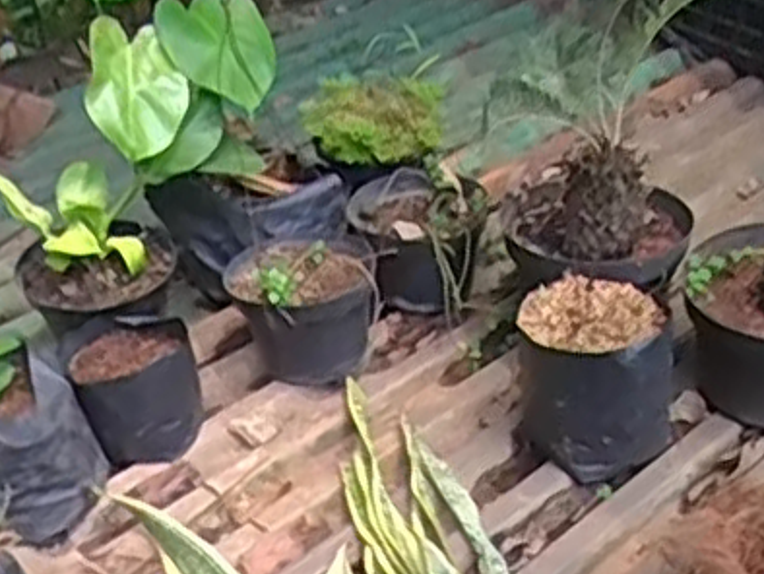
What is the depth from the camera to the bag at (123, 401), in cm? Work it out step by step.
Opposite edges: (123, 316), (123, 469)
Real size across the line of sight ≈ 16.7 cm
Size in the image = 469 − 316 = 153 px
Focal length ≈ 1090 px
Depth = focal length × real size ÷ size in the image = 1090 × 16.7 ÷ 153 = 119.0 cm
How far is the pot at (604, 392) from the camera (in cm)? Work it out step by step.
Opposite edges: (586, 276), (586, 486)
Real size across the line of sight ≈ 22.5 cm
Size in the image = 486 − 276 = 210 px
Depth = focal length × real size ÷ size in the image = 1090 × 22.5 ÷ 210 = 116.8 cm
